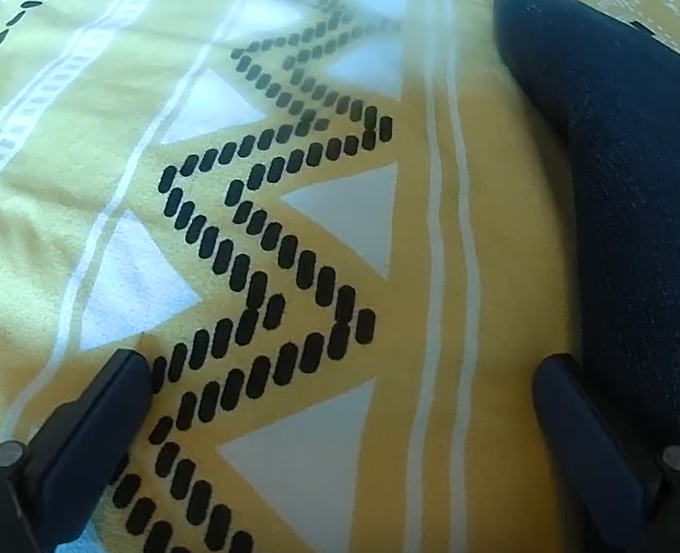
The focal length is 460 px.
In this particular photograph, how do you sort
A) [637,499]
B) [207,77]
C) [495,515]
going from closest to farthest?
[637,499] < [495,515] < [207,77]

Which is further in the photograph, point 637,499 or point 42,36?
point 42,36

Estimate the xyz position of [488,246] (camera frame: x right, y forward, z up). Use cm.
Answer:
(4.3, 12.7, 0.8)

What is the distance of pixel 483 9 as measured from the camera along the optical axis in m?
0.219

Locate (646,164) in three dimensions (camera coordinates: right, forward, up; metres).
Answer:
(0.091, 0.109, 0.031)

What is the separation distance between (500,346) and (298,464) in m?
0.058

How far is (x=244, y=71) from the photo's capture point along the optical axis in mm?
167

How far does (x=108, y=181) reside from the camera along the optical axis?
0.434ft

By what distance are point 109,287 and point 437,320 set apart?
8.8cm

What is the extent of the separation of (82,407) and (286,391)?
0.046m

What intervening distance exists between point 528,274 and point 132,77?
0.554 ft

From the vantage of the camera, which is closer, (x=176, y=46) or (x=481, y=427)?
(x=481, y=427)

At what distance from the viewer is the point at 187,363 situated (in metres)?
0.104

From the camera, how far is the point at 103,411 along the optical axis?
0.080 meters

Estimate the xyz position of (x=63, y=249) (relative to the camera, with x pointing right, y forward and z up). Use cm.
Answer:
(-8.3, 11.7, 0.7)

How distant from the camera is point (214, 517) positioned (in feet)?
0.275

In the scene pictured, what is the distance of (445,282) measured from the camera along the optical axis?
120 millimetres

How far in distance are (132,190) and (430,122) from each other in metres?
0.106

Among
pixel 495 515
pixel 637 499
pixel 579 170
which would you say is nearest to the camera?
pixel 637 499

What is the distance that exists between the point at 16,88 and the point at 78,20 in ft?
0.212

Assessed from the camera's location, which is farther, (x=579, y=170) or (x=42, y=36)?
(x=42, y=36)

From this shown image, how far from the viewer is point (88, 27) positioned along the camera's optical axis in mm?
187

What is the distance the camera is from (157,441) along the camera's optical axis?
0.092 m
